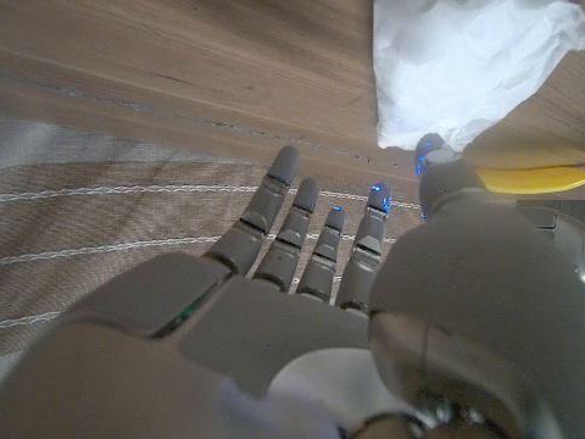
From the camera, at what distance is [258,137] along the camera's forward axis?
42.4 centimetres

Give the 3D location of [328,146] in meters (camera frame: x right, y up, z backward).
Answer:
(0.059, 0.104, -0.425)

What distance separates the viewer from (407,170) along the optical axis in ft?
1.640

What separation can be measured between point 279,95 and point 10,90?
1.123 feet

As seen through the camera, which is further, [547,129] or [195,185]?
[195,185]

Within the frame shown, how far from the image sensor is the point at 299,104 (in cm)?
27.9

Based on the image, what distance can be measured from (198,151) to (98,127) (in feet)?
0.525

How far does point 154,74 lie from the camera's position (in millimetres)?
270

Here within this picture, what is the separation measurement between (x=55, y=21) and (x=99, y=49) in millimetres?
29

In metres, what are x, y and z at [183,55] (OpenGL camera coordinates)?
(-0.079, 0.113, -0.224)

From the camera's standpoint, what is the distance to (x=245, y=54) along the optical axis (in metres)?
0.206

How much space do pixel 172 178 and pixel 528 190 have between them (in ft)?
2.168

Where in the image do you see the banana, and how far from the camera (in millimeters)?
[536,179], 362 millimeters

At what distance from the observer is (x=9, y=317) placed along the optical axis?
56.9cm

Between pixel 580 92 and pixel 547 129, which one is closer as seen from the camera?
pixel 580 92

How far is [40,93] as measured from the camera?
378 millimetres

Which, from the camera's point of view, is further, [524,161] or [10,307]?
[10,307]

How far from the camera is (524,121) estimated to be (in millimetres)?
233
